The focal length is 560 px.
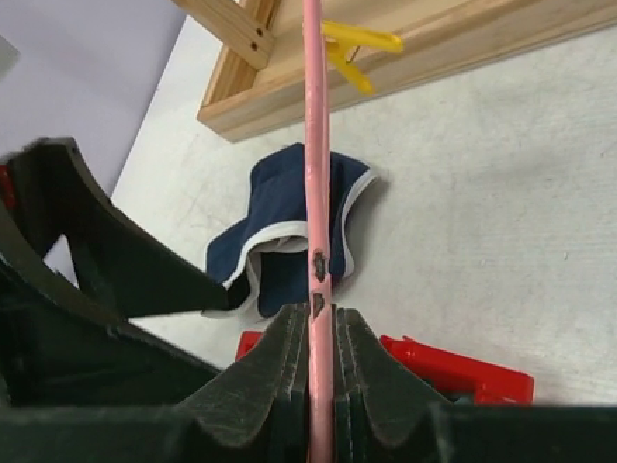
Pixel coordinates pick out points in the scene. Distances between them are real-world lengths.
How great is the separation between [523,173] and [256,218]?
21.0cm

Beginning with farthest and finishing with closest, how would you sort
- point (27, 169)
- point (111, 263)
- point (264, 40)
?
point (264, 40) → point (111, 263) → point (27, 169)

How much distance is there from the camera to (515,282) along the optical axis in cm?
33.9

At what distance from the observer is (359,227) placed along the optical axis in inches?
17.87

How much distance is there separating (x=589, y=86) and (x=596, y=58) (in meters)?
0.022

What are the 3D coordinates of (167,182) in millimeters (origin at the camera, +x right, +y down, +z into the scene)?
(-185, -65, 738)

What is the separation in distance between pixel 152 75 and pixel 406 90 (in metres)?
0.569

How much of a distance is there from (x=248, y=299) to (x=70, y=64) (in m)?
0.557

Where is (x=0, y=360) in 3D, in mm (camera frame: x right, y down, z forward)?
(-108, 45, 194)

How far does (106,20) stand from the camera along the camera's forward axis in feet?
2.853

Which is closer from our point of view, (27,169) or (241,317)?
(27,169)

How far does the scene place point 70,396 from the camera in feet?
0.700

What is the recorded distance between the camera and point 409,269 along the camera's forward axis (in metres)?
0.400

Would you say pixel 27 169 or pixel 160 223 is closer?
pixel 27 169

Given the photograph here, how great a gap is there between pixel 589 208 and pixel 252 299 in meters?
0.269

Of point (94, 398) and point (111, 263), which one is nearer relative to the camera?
point (94, 398)

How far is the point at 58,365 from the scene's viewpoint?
0.685 ft

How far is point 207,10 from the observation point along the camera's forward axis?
0.617 meters

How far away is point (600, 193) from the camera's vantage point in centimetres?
32.4

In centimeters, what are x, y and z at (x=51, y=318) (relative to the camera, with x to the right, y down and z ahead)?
(-9.2, 3.1, 19.9)

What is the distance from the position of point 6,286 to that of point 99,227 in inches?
3.85

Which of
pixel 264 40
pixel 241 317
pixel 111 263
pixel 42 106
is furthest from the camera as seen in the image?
pixel 42 106

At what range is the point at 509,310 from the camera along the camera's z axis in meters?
0.334
